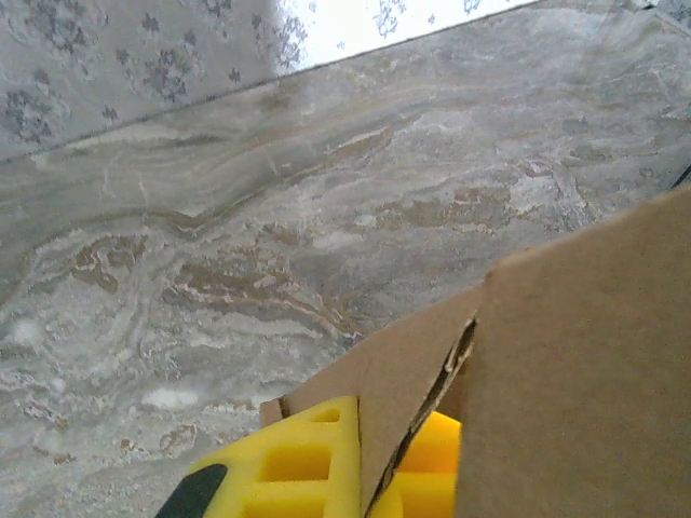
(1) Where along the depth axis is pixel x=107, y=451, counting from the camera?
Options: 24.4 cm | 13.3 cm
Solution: 24.4 cm
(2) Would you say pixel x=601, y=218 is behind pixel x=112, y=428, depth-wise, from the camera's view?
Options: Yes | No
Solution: Yes
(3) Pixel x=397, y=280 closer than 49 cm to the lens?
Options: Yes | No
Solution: Yes
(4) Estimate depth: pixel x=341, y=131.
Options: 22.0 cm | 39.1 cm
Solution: 39.1 cm
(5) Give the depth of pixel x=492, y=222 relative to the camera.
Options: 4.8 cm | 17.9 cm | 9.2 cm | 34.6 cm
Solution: 34.6 cm
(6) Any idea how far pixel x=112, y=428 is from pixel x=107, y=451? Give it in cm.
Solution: 1.2 cm
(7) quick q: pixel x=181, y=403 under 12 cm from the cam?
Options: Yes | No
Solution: No
